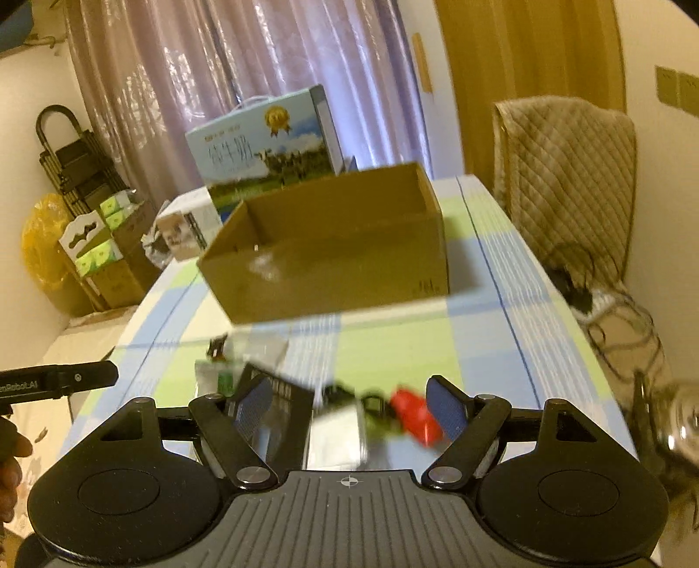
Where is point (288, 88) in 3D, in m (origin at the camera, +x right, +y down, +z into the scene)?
(-0.292, -1.015, 1.294)

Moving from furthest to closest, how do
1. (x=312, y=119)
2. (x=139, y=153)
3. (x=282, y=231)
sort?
1. (x=139, y=153)
2. (x=282, y=231)
3. (x=312, y=119)

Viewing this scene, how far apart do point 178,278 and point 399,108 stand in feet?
3.985

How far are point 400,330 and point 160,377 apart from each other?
0.383 metres

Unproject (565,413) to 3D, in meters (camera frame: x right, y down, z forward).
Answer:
(0.059, 0.031, 0.072)

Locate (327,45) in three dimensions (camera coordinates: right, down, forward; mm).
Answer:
(-106, -1165, 1140)

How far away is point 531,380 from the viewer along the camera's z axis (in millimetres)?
306

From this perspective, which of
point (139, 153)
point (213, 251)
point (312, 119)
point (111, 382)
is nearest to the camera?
point (111, 382)

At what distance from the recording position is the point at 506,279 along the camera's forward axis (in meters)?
0.433

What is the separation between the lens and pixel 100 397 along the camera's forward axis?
1.444 feet

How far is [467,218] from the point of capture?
581mm

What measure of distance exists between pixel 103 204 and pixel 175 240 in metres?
1.039

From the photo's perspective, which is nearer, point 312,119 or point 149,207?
point 312,119

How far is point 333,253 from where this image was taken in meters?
0.397

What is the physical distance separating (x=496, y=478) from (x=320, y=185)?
55.9 cm

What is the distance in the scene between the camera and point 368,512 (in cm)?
4.7

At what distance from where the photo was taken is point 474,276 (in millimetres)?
456

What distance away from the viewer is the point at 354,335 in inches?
16.95

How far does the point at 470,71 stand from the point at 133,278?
4.577ft

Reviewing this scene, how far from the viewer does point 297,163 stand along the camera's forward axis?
0.569 m

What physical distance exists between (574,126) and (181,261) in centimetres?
102.7

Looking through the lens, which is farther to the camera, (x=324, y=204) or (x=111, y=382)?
(x=324, y=204)

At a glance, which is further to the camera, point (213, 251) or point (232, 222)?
point (232, 222)
